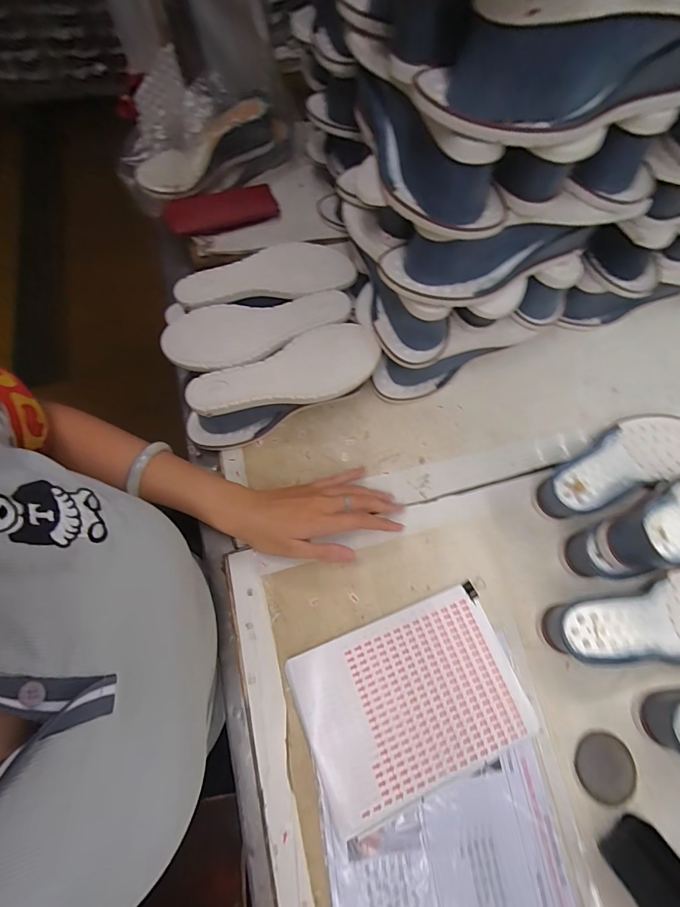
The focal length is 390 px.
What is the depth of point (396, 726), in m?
0.384
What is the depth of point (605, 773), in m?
0.368
